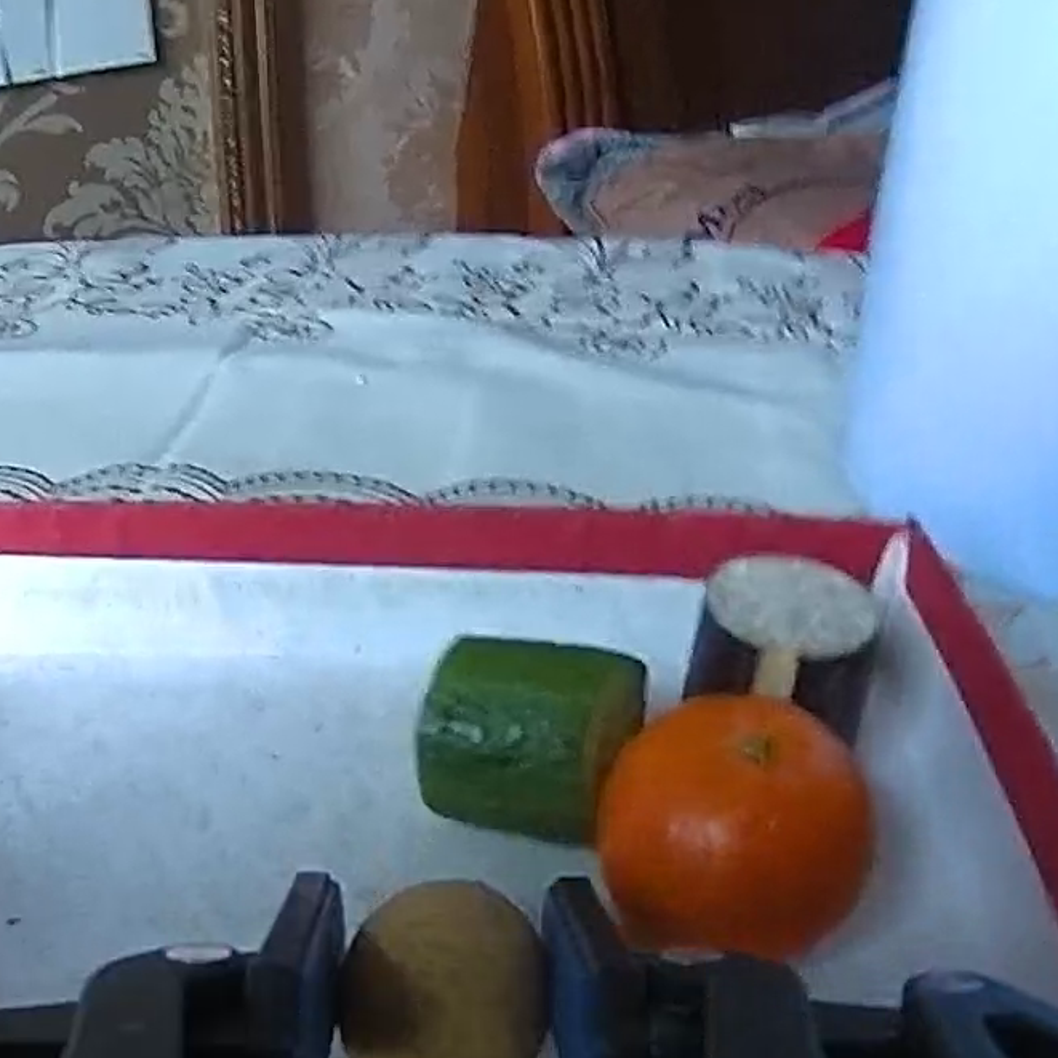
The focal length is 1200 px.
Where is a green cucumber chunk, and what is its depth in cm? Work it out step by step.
Pixel: (529, 738)
Edge pixels: (418, 712), (615, 754)
Apparent size = √((615 - 418)² + (754 - 712)²) = 201 px
True size ≈ 3.2 cm
Distance from the camera = focal length × true size / apparent size = 1200 × 3.2 / 201 = 19.1 cm
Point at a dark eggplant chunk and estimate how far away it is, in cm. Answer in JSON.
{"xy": [789, 642], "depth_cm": 19.5}
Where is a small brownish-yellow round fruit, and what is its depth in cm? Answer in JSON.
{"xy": [445, 1021], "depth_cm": 12.0}
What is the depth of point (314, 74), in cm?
106.5
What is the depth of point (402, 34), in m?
1.10
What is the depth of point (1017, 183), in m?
0.25
